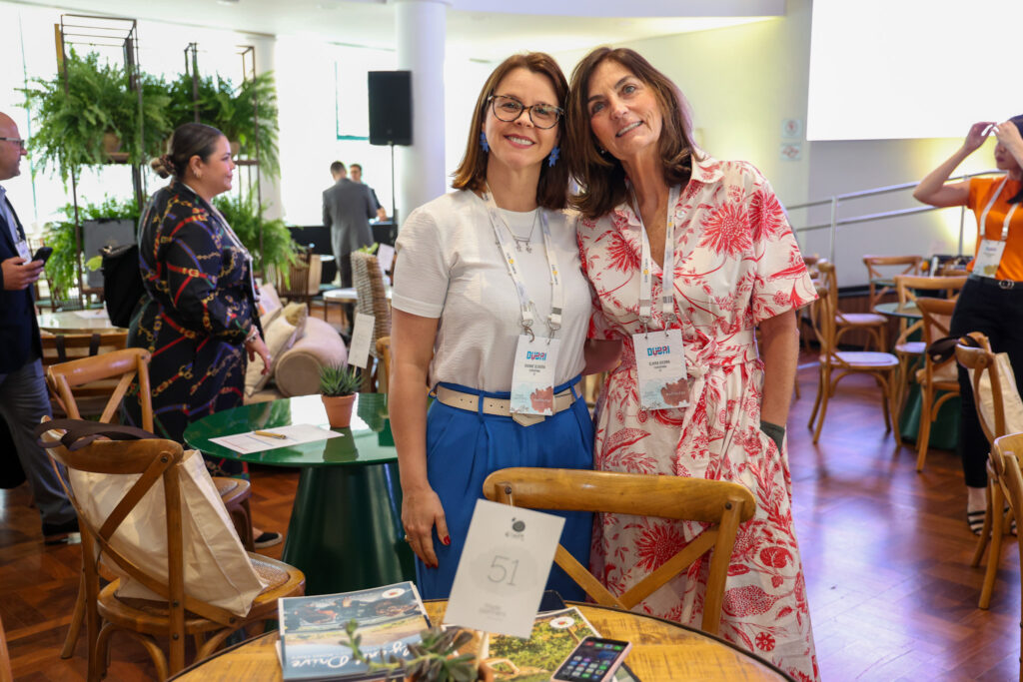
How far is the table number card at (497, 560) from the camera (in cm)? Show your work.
Edge pixels: (522, 507), (485, 632)
Real span ≈ 14.5 cm
Span in pixels = sqrt((522 - 485)^2 + (632 - 507)^2) = 130 px
Focal length ≈ 870 px
Depth = focal length * real span / span in pixels = 870 * 14.5 / 130 = 97.0 cm
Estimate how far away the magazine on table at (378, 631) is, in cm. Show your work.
Edge pixels: (279, 644), (430, 624)
Real span ≈ 21.7 cm
Span in pixels = sqrt((430 - 279)^2 + (644 - 624)^2) = 152 px
Depth = focal length * real span / span in pixels = 870 * 21.7 / 152 = 124.2 cm
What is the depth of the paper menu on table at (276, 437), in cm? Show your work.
Edge pixels: (209, 440), (342, 435)
Real span ≈ 38.8 cm
Span in pixels = sqrt((342 - 209)^2 + (440 - 435)^2) = 133 px
Depth = focal length * real span / span in pixels = 870 * 38.8 / 133 = 253.8 cm
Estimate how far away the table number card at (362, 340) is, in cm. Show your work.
Edge pixels: (366, 314), (356, 367)
Real span ≈ 18.3 cm
Span in pixels = sqrt((366 - 356)^2 + (367 - 314)^2) = 54 px
Depth = focal length * real span / span in pixels = 870 * 18.3 / 54 = 294.8 cm
